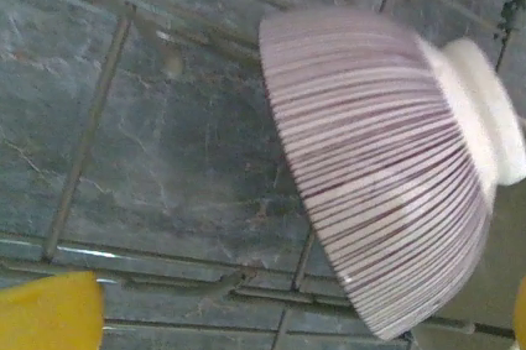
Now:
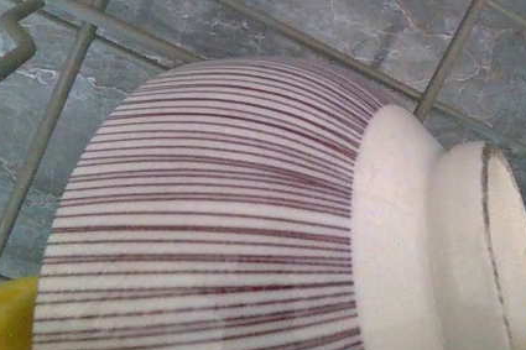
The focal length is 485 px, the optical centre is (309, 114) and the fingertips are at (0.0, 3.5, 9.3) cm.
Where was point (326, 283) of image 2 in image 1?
[437, 101]
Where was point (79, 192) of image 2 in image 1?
[283, 80]
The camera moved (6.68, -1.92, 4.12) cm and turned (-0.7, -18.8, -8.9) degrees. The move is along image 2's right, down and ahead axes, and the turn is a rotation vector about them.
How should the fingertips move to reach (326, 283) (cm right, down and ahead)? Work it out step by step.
In image 1: (437, 101)
Lens distortion: small
Without the rotation = (437, 101) rotated by (0.7, 18.8, 8.9) degrees = (631, 129)
Shift in x = 631 - 326 = 305 px
Pixels from centre = 631 - 309 = 322 px
Depth = (focal length · move right - pixels from centre · move ahead) / shift = (485 · 6.68 - 322 · 4.12) / 305 = (3239.8 - 1326.64) / 305 = 1913.16 / 305 = 6.3 cm
Right of the camera = (x - centre x) · depth / focal length = (326 - 309) · 6.3 / 485 = 0.2 cm
Down from the camera = (y - centre y) · depth / focal length = (283 - 114) · 6.3 / 485 = 2.2 cm
Offset = (right, down, depth) - fingertips = (0.2, 2.2, 6.3) - (0.0, 3.5, 9.3) = (0.2, -1.3, -3.0) cm
Is that point where the fingertips would close? no
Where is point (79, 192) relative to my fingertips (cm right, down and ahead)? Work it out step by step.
In image 1: (283, 80)
Lens distortion: small
Without the rotation = (283, 80) rotated by (0.7, 18.8, 8.9) degrees = (451, 82)
Shift in x = 451 - 79 = 372 px
Pixels from centre = 451 - 309 = 142 px
Depth = (focal length · move right - pixels from centre · move ahead) / shift = (485 · 6.68 - 142 · 4.12) / 372 = (3239.8 - 585.04) / 372 = 2654.76 / 372 = 7.1 cm
Right of the camera = (x - centre x) · depth / focal length = (79 - 309) · 7.1 / 485 = -3.4 cm
Down from the camera = (y - centre y) · depth / focal length = (192 - 114) · 7.1 / 485 = 1.1 cm
Offset = (right, down, depth) - fingertips = (-3.4, 1.1, 7.1) - (0.0, 3.5, 9.3) = (-3.4, -2.4, -2.2) cm
Is that point where the fingertips would close? no
